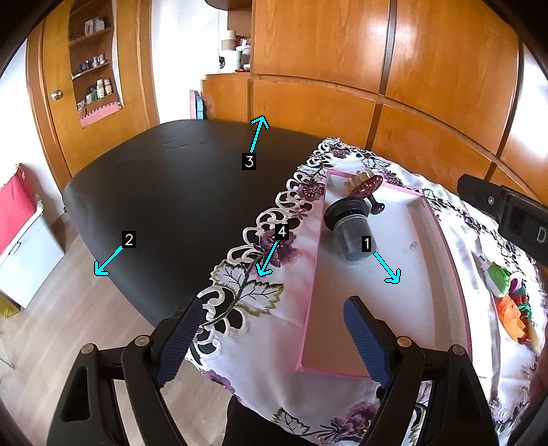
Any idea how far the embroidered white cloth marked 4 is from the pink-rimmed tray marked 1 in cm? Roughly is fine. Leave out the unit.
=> 16
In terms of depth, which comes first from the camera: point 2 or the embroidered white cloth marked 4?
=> embroidered white cloth marked 4
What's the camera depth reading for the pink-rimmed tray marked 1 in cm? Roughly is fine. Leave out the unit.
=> 22
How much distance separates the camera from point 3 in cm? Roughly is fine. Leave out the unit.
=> 60
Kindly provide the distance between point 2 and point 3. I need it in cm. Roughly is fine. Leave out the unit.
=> 120
